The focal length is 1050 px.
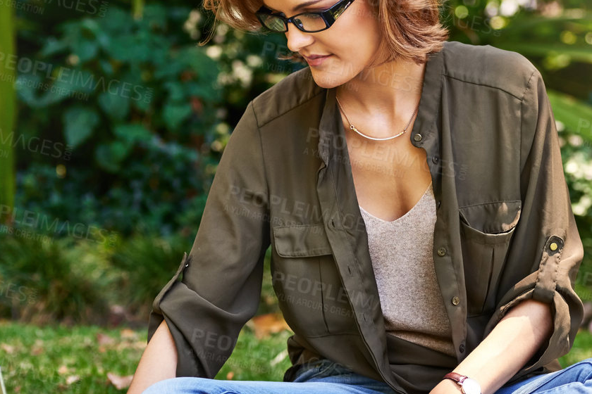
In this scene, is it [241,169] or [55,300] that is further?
[55,300]

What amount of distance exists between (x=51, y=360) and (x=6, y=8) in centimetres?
168

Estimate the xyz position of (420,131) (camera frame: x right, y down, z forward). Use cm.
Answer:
(26, -14, 221)

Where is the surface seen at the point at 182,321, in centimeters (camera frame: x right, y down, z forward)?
(-23, 26, 215)

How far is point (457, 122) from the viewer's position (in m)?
2.21

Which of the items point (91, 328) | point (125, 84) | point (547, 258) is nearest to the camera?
point (547, 258)

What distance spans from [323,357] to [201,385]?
0.39 metres

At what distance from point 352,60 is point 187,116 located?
3.29 metres

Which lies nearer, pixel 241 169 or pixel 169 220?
pixel 241 169

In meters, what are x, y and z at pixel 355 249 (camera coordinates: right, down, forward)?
(0.13, 0.11, 2.21)

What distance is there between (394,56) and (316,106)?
0.76ft

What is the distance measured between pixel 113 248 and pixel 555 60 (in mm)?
2997

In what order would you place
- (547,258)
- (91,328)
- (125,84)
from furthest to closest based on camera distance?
(125,84) > (91,328) > (547,258)

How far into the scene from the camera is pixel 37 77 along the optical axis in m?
5.41

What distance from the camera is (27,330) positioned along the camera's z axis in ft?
13.9

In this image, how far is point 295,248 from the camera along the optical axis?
2.24 m

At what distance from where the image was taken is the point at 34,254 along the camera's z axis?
4743 millimetres

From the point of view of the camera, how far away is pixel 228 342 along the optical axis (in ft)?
7.20

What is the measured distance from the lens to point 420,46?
7.11ft

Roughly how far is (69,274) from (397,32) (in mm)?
2932

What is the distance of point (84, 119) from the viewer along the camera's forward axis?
5.28 meters

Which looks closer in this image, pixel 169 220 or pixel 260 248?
pixel 260 248

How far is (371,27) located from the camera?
2117 mm
